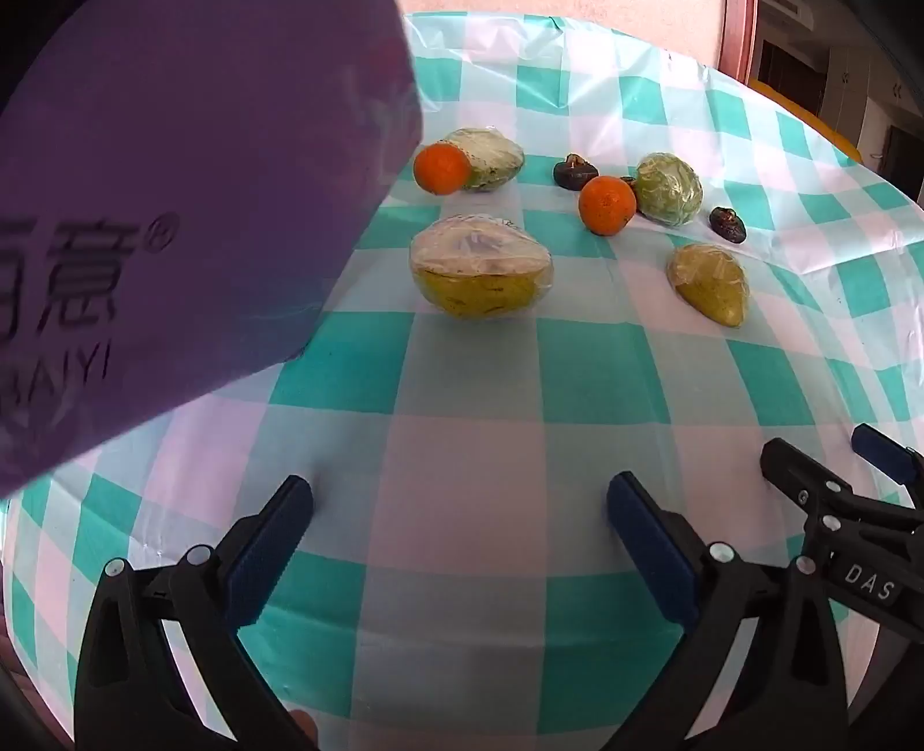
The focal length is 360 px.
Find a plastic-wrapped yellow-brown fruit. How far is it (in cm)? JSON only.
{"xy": [476, 267], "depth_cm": 13.1}
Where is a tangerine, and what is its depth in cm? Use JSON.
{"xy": [607, 204], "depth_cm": 18.8}
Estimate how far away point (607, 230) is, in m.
0.203
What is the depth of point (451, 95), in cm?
27.3
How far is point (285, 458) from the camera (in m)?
0.122
